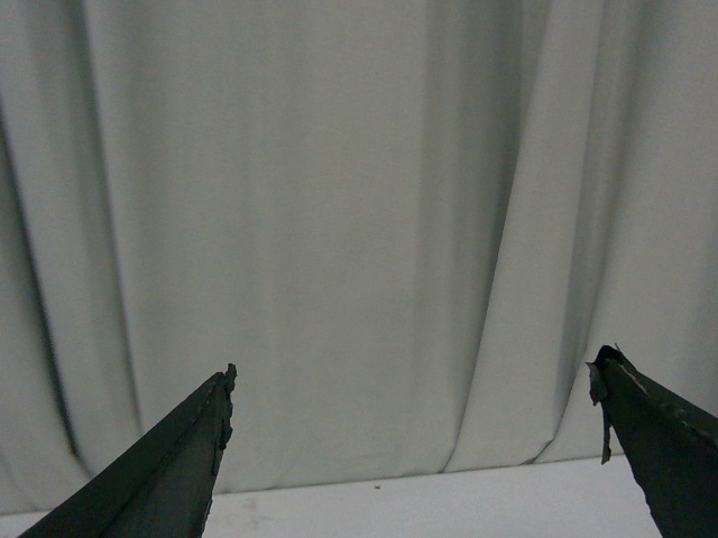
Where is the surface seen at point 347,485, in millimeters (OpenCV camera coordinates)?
(-15, 254, 535)

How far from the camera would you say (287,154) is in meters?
0.36

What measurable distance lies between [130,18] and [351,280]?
261 millimetres

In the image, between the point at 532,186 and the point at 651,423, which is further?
the point at 532,186

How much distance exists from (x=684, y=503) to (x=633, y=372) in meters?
0.02

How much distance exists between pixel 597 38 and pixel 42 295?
50.1cm

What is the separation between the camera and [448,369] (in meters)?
0.47

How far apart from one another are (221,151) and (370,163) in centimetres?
12.0

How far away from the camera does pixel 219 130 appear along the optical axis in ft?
1.14

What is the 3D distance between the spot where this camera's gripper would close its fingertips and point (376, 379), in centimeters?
37.2

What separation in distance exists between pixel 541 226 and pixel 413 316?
0.473 feet

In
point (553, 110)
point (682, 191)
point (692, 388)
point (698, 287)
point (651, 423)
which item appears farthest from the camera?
point (692, 388)

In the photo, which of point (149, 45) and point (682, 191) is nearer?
point (149, 45)

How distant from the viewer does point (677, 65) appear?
14.43 inches

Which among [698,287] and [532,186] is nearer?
[532,186]

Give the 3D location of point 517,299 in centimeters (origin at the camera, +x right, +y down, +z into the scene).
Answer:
(15.4, 2.5, 43.5)

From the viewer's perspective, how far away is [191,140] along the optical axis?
13.62 inches

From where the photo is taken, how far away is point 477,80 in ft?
1.18

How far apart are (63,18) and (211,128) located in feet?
0.39

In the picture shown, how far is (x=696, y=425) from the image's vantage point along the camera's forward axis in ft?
0.25

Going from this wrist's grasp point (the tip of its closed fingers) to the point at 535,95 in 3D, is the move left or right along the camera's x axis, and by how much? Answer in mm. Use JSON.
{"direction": "right", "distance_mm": 133}

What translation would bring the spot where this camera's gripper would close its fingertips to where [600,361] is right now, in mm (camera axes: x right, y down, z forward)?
(47, -3, 1)

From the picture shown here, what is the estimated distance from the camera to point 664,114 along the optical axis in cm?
38.3

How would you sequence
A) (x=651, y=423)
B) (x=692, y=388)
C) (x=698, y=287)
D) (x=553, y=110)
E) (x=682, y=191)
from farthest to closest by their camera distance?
(x=692, y=388) → (x=698, y=287) → (x=682, y=191) → (x=553, y=110) → (x=651, y=423)

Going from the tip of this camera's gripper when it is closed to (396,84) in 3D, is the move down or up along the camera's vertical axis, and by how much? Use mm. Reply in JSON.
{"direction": "up", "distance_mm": 170}

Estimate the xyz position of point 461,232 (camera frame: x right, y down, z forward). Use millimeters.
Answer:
(94, -38, 410)

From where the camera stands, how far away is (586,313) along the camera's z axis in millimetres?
466
